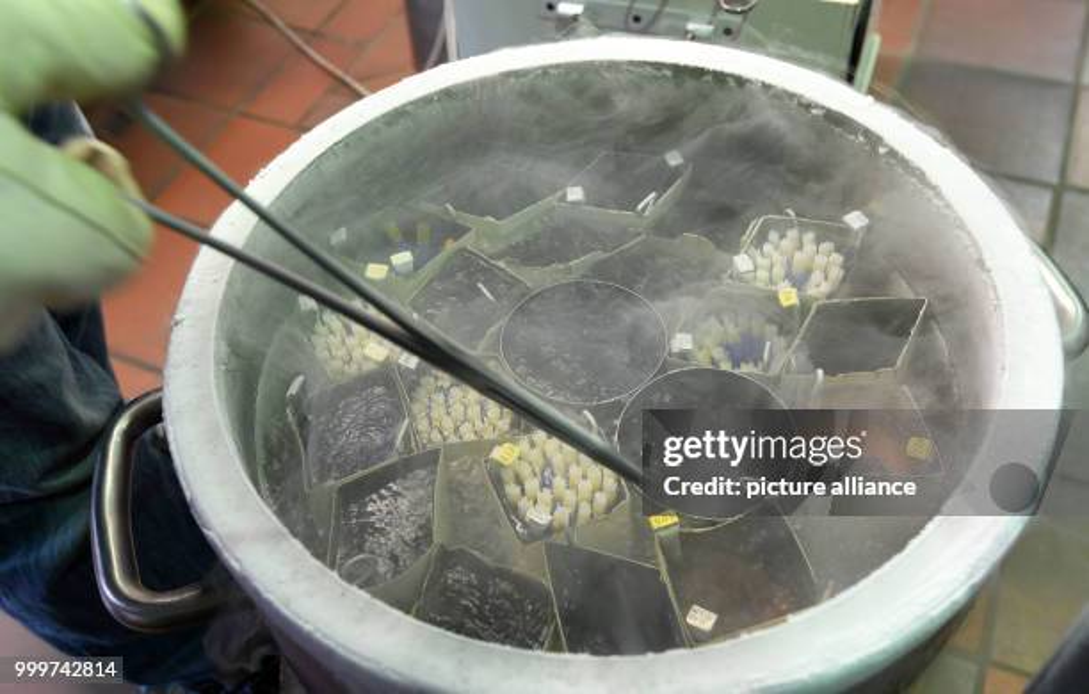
Operator: Estimate depth: the metal tongs.
Robot: The depth is 764 mm.
Operator: Give the depth of the metal handle on tank located at 121,536 relative to the camera.
Robot: Somewhere near 915 mm.
Operator: Find the distance between the surface at 502,171 and the camera.
Robot: Somewhere near 1215 mm.
Operator: Give me the depth of the surface at 641,403.
Robot: The depth is 1053 mm.
Operator: How far is the metal handle on tank located at 121,536 located from the metal tongs located at 381,303?
Robot: Roughly 294 mm in a straight line.
Operator: More than 600 mm between the camera and the surface at 773,385? (yes/no)
Robot: yes
